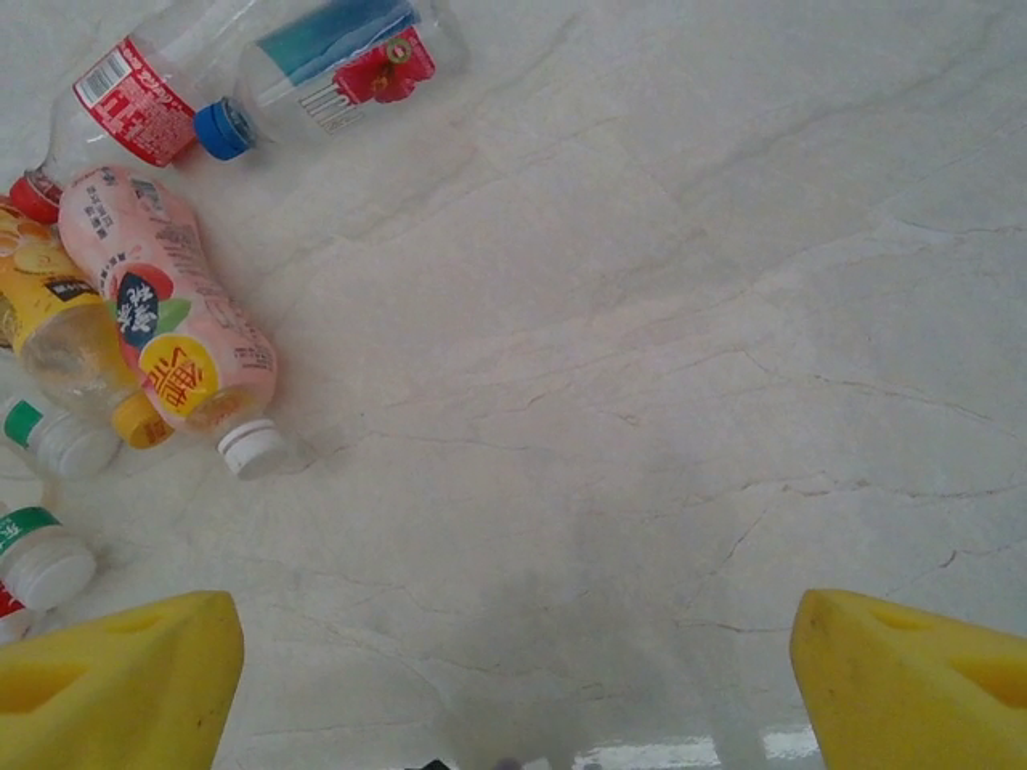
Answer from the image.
Pick the larger one by real-world size: the pink bottle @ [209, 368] or the red label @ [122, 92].
[A] the red label
[B] the pink bottle
-> B
To reach the red label in this image, which way should the pink bottle go vertically?
[A] up
[B] down
-> A
Would the pink bottle need to be nudged right or left to be horizontally centred in the image?
[A] left
[B] right
-> B
